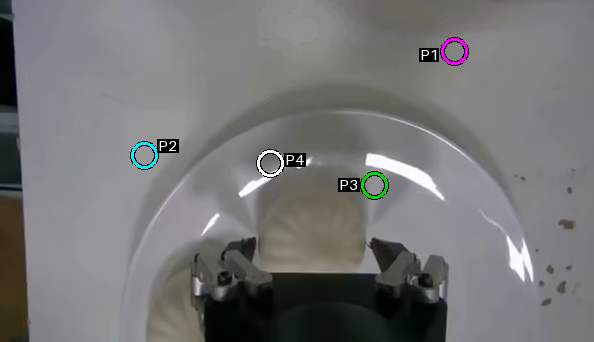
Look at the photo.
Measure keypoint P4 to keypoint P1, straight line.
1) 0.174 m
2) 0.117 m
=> 1
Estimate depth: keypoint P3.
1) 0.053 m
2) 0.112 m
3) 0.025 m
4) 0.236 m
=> 4
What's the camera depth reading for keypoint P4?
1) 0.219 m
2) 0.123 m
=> 1
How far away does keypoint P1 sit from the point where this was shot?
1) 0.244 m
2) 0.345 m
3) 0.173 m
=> 1
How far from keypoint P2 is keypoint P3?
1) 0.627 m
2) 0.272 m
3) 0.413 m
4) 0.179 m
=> 4
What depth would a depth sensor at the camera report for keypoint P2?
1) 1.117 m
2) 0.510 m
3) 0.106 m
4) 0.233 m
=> 4
